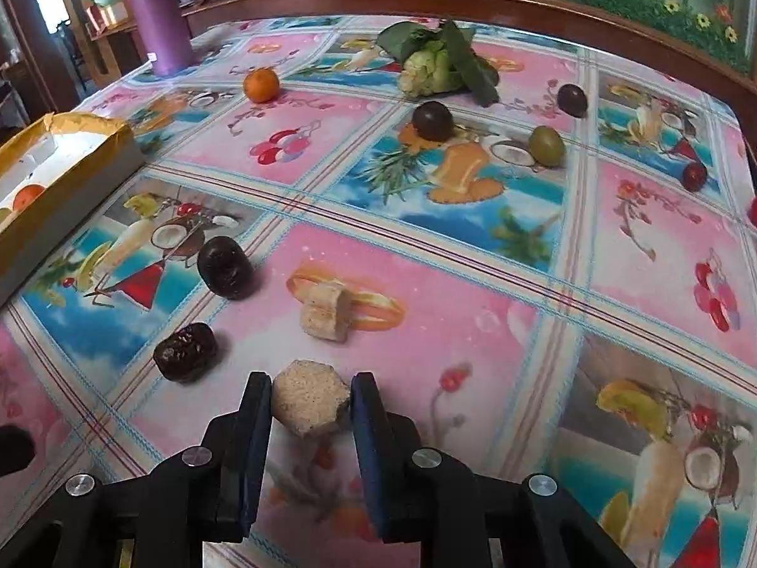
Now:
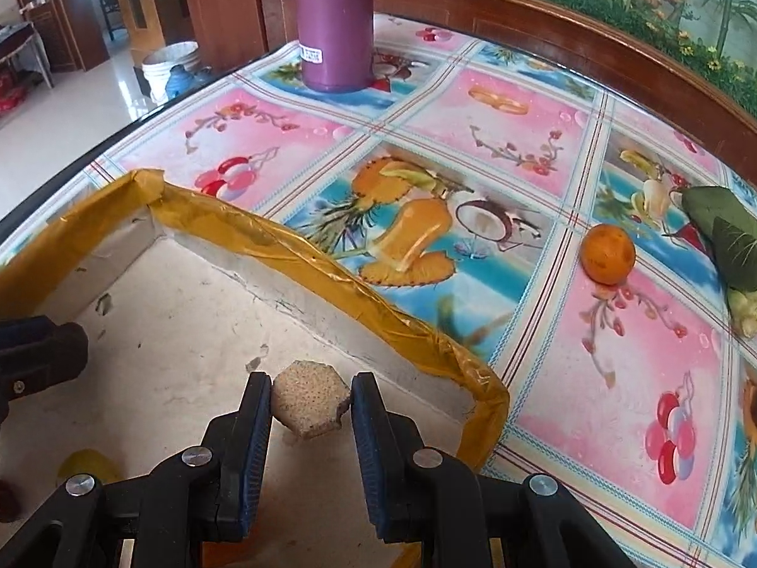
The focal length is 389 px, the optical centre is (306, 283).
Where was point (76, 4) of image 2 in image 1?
[46, 60]
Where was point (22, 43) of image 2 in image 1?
[2, 101]
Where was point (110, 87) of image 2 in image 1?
hidden
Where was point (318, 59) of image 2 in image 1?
[155, 58]
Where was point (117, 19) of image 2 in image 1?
[85, 71]
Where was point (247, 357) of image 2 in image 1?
hidden
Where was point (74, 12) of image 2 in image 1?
[46, 67]
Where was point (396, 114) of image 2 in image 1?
[193, 74]
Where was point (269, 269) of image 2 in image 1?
[84, 133]
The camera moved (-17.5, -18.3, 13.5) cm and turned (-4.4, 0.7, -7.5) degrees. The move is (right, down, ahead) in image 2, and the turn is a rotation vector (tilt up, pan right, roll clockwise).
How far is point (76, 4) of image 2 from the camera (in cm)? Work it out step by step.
Same point in image 1: (46, 60)
Lens distortion: too large to triangulate
Estimated depth ≈ 226.7 cm
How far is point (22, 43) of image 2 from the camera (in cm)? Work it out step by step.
Same point in image 1: (2, 101)
Lens distortion: too large to triangulate
Estimated depth ≈ 211.4 cm
